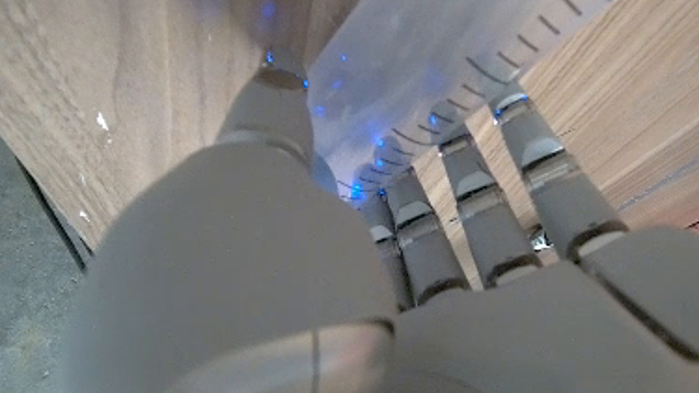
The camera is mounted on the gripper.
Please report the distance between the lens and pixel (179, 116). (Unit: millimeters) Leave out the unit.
170
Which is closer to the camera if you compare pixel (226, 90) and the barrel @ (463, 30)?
barrel @ (463, 30)
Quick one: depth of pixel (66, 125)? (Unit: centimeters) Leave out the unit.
16.4
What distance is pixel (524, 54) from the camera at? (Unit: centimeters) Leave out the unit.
9.4
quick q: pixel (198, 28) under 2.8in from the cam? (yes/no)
No
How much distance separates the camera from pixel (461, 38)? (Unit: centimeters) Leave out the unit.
9.7
